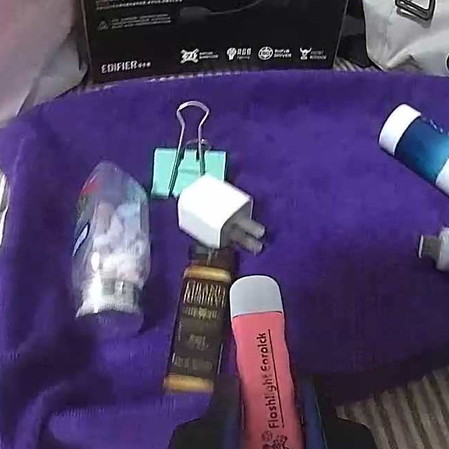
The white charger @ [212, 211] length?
4.6cm

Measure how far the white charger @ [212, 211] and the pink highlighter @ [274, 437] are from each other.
12.1cm

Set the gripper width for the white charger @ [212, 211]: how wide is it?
3.2cm

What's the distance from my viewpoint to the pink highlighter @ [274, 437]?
11.1cm

